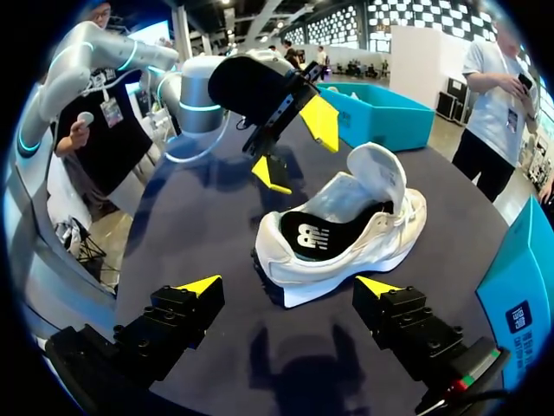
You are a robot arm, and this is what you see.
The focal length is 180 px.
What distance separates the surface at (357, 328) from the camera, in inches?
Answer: 7.3 inches.
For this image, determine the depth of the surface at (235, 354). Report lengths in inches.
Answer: Roughly 6.8 inches from the viewpoint.
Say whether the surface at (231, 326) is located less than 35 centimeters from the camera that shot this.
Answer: Yes.
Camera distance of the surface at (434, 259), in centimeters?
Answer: It's roughly 22.8 centimeters from the lens.
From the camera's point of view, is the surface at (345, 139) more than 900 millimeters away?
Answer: No.
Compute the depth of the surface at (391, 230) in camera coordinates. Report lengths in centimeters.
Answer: Roughly 17.9 centimeters from the viewpoint.
